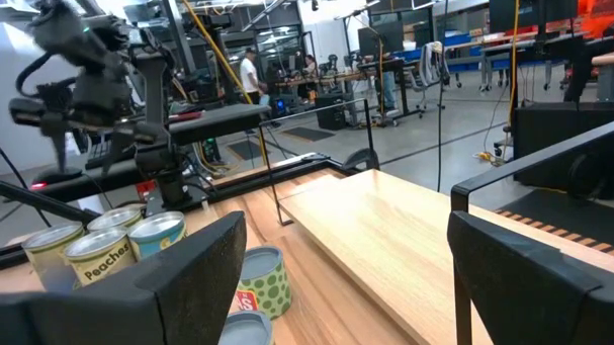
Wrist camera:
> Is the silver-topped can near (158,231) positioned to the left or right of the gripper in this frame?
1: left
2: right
1
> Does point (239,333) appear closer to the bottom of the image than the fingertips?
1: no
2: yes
2
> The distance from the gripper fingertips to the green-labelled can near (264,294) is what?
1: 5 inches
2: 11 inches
2
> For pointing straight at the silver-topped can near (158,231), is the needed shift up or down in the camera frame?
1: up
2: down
2
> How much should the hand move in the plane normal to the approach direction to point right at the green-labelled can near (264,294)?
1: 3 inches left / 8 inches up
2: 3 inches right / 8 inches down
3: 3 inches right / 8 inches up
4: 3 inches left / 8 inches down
4
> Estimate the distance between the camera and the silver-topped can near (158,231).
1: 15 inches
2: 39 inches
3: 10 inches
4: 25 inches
1
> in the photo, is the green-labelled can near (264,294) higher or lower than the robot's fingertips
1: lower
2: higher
1
